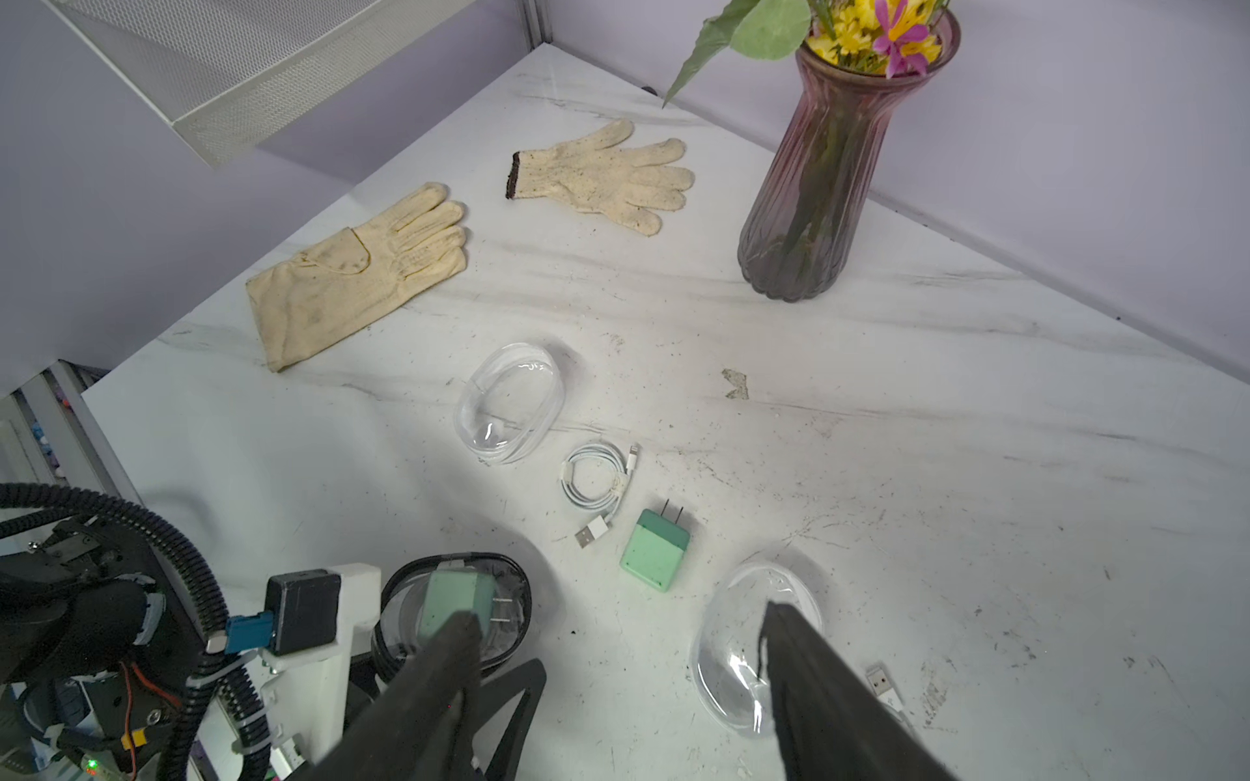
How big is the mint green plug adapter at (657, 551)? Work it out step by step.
True size ≈ 4.2 cm
Opposite edges: (630, 538), (681, 562)
Size in pixels = √((681 − 630)² + (562 − 538)²) = 56 px
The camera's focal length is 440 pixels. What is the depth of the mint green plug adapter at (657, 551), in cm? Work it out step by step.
Depth = focal length × true size ÷ size in pixels = 440 × 4.2 ÷ 56 = 33.0 cm
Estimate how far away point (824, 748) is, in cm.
7.2
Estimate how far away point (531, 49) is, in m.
0.692
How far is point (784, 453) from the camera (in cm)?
38.3
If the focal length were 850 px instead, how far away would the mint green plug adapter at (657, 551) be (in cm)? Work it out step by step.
Depth = focal length × true size ÷ size in pixels = 850 × 4.2 ÷ 56 = 63.8 cm
